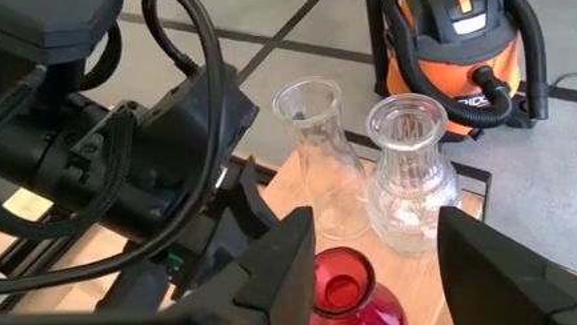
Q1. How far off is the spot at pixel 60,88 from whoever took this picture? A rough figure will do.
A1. 202mm

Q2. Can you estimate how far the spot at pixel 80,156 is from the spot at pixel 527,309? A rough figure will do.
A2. 200mm

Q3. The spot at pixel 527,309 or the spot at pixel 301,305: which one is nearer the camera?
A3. the spot at pixel 527,309

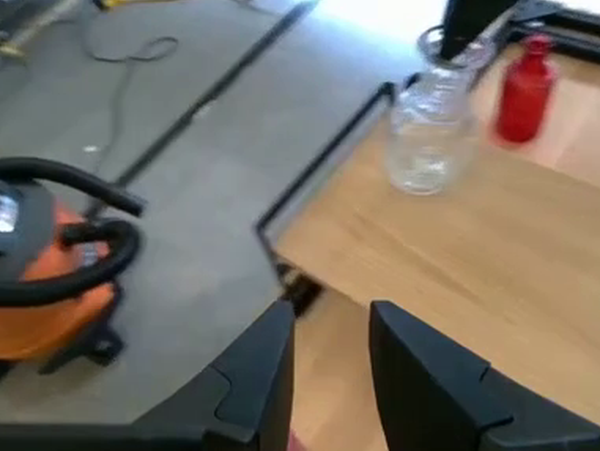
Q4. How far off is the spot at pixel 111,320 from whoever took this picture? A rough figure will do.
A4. 1565mm

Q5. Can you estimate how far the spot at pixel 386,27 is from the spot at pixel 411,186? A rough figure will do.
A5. 1901mm

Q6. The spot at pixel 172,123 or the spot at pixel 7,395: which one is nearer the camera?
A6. the spot at pixel 7,395

